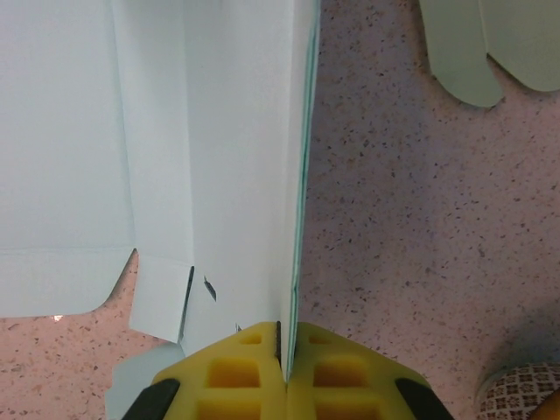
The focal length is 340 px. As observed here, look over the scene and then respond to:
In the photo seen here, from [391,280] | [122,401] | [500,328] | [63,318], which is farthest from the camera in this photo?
[500,328]

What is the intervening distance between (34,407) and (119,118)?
0.597ft

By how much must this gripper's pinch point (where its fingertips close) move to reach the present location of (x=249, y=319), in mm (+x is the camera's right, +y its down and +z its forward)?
(-13, 3, 30)

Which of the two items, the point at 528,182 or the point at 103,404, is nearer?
the point at 103,404

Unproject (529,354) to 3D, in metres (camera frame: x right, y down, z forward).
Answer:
(0.196, 0.112, 0.268)

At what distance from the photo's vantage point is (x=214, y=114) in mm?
149

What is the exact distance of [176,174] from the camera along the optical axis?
0.192m

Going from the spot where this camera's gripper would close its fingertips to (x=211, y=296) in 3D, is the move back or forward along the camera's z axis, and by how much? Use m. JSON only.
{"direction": "forward", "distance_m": 0.080}

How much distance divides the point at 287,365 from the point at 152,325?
168 mm

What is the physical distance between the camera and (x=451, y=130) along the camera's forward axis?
0.762 feet

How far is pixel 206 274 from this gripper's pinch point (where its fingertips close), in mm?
99

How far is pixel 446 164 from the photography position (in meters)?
0.235

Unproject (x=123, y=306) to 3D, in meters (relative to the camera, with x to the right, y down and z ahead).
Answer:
(-0.097, 0.057, 0.209)

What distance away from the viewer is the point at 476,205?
0.243 meters

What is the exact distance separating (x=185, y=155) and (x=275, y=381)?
150mm

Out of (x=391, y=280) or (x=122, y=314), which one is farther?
(x=391, y=280)

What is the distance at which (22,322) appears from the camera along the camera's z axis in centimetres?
19.9

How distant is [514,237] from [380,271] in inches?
4.25

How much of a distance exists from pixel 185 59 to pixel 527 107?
23.3cm

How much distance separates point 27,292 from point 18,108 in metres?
0.104

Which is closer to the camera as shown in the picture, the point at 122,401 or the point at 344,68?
the point at 122,401

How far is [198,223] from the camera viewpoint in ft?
0.609

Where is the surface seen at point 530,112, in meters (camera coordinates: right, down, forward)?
(0.177, -0.072, 0.241)

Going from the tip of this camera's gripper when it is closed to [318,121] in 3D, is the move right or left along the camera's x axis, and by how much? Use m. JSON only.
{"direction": "right", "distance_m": 0.022}

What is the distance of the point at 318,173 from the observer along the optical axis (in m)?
0.220

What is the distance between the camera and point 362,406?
2.25 inches

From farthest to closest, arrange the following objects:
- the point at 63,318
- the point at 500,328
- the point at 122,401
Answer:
1. the point at 500,328
2. the point at 63,318
3. the point at 122,401
